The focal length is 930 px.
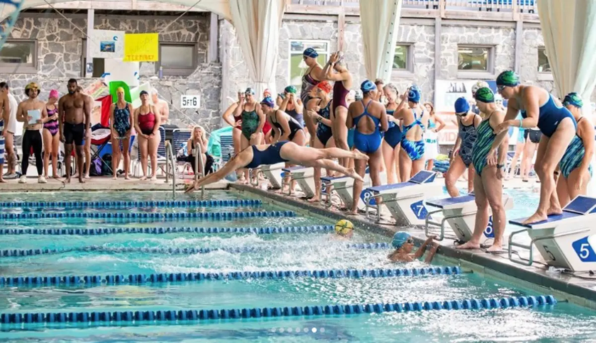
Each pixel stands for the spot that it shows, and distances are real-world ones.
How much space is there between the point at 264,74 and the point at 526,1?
10.1 meters

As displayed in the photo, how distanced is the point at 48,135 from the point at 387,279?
827 centimetres

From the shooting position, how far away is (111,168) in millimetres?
15359

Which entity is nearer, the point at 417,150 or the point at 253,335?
the point at 253,335

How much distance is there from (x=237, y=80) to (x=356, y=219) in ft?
37.7

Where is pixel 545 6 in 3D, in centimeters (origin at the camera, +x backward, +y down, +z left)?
(-843, -150, -225)

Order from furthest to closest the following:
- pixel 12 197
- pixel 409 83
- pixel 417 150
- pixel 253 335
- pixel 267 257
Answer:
pixel 409 83, pixel 12 197, pixel 417 150, pixel 267 257, pixel 253 335

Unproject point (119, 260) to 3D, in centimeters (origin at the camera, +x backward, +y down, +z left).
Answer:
(-785, 75, 150)

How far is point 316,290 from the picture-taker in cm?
657

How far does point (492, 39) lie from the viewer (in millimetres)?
22031

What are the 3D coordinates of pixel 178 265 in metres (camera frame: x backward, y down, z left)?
(-7.53, 0.76, 0.97)

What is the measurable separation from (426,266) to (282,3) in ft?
30.4

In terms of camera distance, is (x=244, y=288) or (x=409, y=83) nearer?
(x=244, y=288)

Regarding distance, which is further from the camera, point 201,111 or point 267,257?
point 201,111

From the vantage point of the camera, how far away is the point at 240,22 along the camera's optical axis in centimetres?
1537

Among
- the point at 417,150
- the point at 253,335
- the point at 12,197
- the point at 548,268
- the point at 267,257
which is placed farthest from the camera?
the point at 12,197

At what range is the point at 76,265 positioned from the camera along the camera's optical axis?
757 centimetres

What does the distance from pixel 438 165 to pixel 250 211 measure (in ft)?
17.8

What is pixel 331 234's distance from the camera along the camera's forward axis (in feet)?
30.2

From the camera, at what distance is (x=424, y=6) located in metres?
22.7

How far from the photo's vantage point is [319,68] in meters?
10.8

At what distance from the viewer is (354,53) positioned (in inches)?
838

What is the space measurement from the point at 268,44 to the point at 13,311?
964cm
